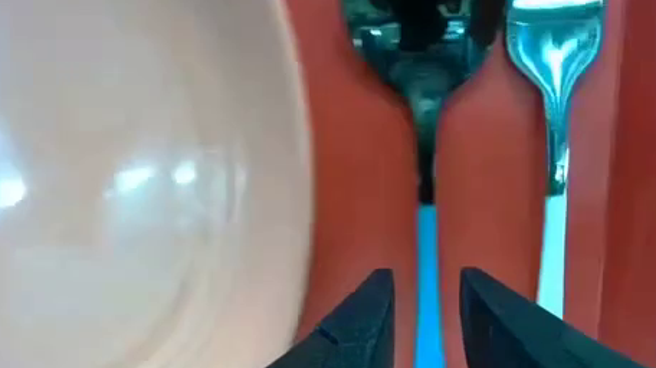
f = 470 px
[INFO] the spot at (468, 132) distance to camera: 13.1 cm.
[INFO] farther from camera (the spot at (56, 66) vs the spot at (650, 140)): The spot at (56, 66).
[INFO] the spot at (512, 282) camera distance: 13.5 cm.
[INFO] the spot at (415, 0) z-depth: 12.2 cm.
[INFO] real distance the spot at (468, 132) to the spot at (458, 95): 1.1 cm.
